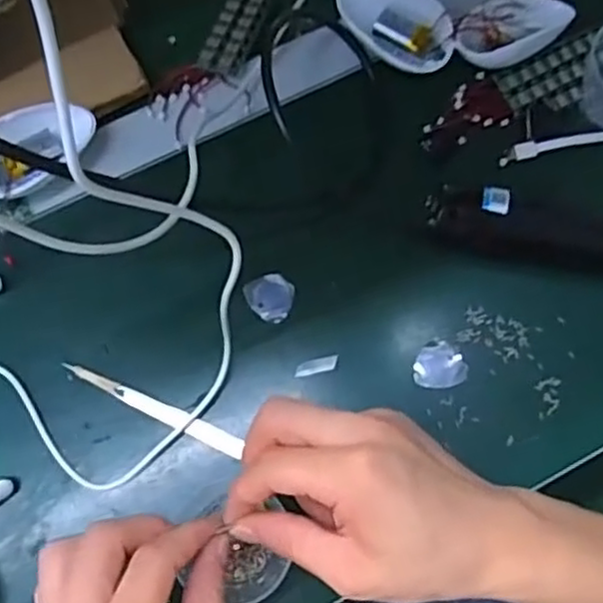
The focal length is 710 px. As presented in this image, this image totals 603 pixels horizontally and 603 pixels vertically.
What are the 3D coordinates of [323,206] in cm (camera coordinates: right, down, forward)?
(1.5, -6.3, 47.0)

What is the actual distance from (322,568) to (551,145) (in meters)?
0.325

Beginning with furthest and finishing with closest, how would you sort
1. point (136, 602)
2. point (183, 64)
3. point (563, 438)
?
point (183, 64) → point (563, 438) → point (136, 602)

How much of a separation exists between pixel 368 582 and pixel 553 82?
36.1 centimetres

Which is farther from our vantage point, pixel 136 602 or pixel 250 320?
pixel 250 320

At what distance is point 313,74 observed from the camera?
19.27 inches

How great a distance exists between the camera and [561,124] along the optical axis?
0.494 metres

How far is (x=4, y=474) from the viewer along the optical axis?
41.4cm

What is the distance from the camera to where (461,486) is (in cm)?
32.2

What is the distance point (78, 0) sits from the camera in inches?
19.53

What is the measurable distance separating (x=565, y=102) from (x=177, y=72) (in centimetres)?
26.8

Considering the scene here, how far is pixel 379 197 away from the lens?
1.547ft

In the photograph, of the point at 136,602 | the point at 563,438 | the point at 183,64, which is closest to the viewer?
the point at 136,602

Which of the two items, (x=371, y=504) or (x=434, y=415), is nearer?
(x=371, y=504)

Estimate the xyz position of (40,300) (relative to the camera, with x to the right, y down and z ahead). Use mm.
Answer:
(-166, -1, 447)

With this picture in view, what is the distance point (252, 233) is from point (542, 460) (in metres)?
0.230

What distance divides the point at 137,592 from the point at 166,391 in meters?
0.154

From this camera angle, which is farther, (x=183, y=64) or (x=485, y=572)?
(x=183, y=64)

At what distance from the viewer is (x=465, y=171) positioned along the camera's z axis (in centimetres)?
47.9

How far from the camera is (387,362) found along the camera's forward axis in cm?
44.5

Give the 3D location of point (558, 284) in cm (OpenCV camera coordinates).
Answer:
(16.5, -1.1, 45.9)

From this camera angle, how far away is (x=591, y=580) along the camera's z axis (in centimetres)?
30.6

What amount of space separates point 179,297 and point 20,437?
13.0 cm
